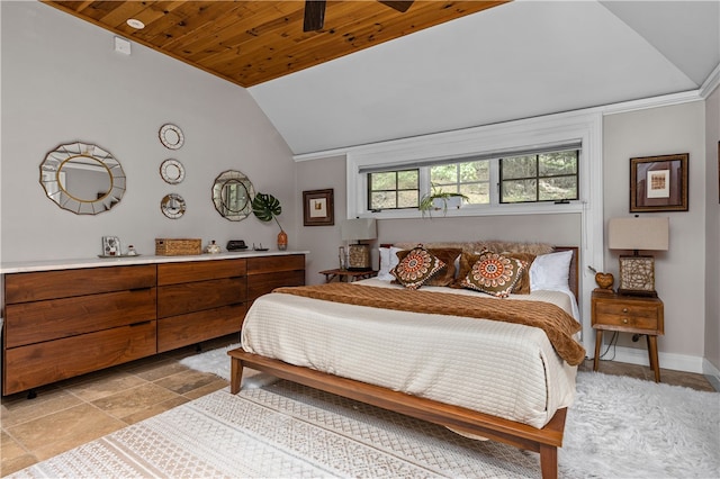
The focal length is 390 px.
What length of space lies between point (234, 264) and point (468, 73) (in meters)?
2.82

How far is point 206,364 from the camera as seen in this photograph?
330 centimetres

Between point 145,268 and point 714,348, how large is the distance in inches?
170

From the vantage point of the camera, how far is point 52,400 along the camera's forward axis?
2.62 metres

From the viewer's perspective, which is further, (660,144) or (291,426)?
(660,144)

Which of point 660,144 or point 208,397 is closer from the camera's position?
point 208,397

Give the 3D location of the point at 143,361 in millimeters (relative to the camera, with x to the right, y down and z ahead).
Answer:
(-1892, 1067, 3432)

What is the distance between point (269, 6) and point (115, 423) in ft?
9.94

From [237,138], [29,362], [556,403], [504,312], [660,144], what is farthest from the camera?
[237,138]

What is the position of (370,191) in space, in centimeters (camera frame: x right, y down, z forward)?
(13, -59, 488)

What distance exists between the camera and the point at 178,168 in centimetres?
394

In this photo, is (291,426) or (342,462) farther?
(291,426)

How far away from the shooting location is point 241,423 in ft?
7.47

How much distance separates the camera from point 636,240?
9.75ft

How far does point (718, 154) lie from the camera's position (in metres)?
2.71

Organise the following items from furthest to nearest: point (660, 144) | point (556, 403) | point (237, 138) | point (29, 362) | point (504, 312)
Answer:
point (237, 138)
point (660, 144)
point (29, 362)
point (504, 312)
point (556, 403)

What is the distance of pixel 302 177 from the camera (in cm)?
529

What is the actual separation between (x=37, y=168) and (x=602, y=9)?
4.22 meters

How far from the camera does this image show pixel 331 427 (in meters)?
2.22

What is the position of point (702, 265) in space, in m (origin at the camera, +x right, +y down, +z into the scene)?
(2.64, 0.20, 3.03)

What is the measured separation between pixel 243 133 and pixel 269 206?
0.90 m

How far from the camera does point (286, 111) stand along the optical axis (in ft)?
15.4

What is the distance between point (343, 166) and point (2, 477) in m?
3.98
